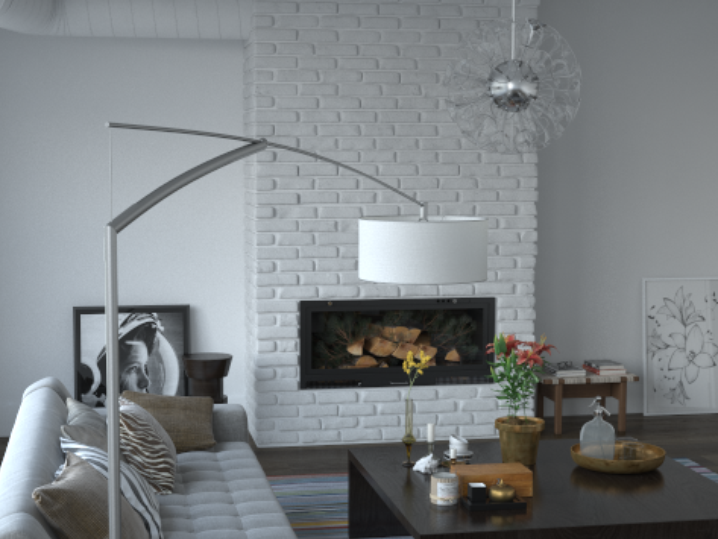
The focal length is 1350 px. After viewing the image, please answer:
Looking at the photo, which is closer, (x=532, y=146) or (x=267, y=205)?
(x=532, y=146)

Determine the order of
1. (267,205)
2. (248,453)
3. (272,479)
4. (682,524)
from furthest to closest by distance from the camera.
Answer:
(267,205) → (272,479) → (248,453) → (682,524)

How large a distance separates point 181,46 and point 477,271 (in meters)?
4.14

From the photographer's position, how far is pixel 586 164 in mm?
8541

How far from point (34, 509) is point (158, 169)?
172 inches

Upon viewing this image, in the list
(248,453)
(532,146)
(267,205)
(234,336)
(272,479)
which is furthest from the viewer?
(234,336)

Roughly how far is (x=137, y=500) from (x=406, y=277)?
1178 millimetres

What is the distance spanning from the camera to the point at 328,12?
24.8 ft

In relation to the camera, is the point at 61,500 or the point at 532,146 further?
the point at 532,146

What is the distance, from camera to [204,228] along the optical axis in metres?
8.13

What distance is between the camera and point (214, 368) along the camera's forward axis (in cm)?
729

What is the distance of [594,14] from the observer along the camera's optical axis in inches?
333

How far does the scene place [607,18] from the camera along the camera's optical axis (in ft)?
27.8

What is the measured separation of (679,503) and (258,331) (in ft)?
10.7

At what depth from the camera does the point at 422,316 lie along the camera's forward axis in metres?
7.83

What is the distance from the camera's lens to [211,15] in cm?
756

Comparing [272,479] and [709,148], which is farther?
[709,148]

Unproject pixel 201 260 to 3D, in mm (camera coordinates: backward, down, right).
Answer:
(-8139, -54, -953)

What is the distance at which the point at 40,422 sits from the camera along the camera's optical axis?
5.02 metres

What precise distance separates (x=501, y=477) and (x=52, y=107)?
4.10 meters

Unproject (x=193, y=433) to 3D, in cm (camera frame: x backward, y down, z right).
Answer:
(-582, 71, -71)

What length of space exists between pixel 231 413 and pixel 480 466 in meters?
1.39

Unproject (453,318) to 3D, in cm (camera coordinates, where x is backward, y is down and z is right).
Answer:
(-786, 28, 55)
